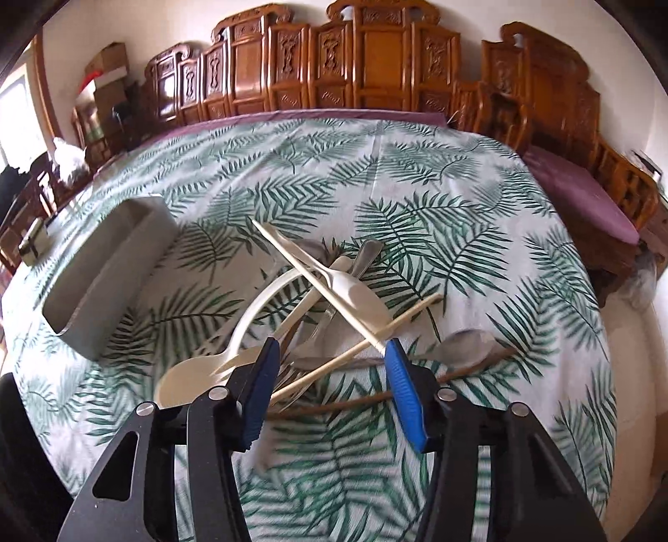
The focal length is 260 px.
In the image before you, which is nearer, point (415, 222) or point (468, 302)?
point (468, 302)

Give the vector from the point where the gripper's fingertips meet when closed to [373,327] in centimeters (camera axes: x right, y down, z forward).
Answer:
(2.7, -0.5, 4.4)

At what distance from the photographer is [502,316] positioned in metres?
0.18

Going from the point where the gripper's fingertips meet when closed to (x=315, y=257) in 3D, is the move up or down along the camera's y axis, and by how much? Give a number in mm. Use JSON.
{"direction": "up", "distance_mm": 59}

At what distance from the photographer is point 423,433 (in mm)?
64

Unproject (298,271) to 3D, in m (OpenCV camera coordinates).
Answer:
(-0.028, -0.008, 0.210)

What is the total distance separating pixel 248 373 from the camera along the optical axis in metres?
0.09

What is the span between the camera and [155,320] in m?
0.20

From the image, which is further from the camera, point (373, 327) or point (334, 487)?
point (373, 327)

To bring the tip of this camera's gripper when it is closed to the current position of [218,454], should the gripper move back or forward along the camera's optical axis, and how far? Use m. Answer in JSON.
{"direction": "back", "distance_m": 0.080}

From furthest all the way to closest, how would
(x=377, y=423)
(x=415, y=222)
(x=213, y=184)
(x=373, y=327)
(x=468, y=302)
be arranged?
1. (x=213, y=184)
2. (x=415, y=222)
3. (x=468, y=302)
4. (x=373, y=327)
5. (x=377, y=423)

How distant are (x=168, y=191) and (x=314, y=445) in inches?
17.70

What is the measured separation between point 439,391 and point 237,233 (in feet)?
0.85

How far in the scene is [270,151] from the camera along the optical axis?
421 mm

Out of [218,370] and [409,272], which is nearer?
[218,370]

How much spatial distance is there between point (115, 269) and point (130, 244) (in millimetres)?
32

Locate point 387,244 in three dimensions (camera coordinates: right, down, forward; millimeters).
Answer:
(53, -36, 245)

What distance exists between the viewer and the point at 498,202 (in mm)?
289

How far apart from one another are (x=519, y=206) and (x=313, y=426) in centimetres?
37.0

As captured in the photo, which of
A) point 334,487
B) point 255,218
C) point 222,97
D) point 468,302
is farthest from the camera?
point 222,97

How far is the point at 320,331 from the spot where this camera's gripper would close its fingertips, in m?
0.06

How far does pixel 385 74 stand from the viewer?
0.86 meters

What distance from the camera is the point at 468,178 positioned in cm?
32.8

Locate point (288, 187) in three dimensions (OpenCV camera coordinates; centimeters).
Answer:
(-5.9, -12.5, 32.5)

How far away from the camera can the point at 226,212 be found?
0.992ft

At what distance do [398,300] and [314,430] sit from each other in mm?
118

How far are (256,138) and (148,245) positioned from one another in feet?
1.23
